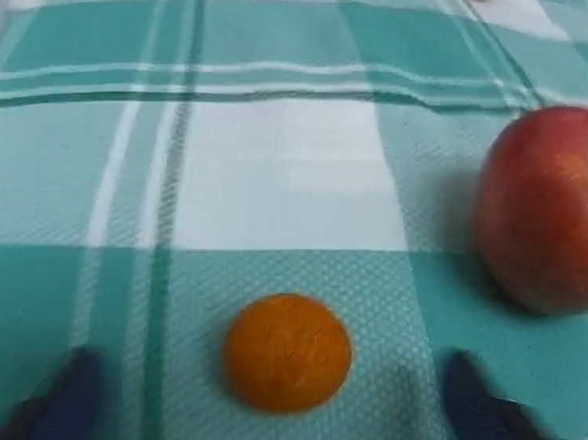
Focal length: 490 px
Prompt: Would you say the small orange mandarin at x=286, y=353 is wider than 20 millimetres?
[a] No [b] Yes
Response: [b]

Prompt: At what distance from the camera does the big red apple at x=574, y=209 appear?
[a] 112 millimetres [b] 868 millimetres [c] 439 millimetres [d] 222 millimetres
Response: [a]

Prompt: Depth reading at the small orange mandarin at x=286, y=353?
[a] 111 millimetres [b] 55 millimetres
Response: [a]

